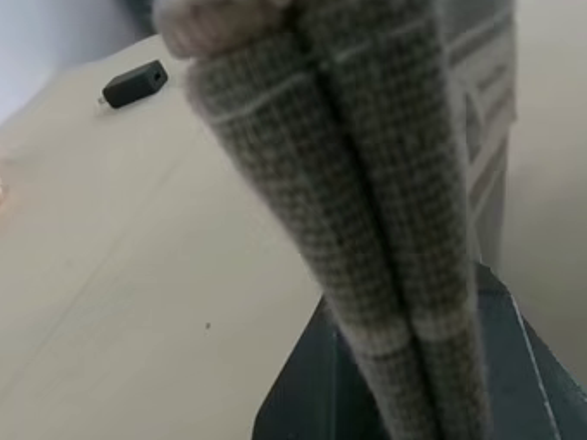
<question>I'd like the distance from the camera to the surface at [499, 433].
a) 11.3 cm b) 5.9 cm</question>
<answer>b) 5.9 cm</answer>
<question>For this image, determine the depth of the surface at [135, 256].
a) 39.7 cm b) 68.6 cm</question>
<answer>a) 39.7 cm</answer>
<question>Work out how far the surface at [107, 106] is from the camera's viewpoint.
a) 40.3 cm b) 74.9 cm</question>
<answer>b) 74.9 cm</answer>
